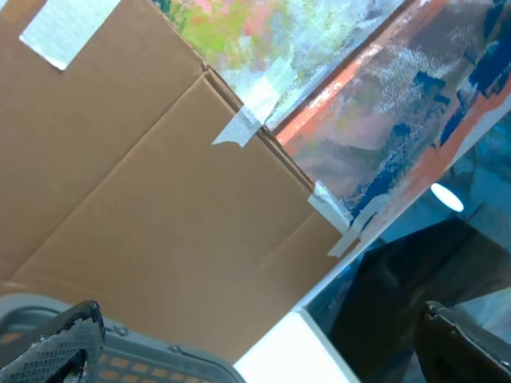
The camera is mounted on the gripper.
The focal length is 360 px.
[request] What's the camera depth reading for the cardboard box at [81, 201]? Use centimetres. No need to be exact.
[reply] around 48 centimeters
[request] In order to align with the cardboard box, should the arm translate left or right?
[reply] left
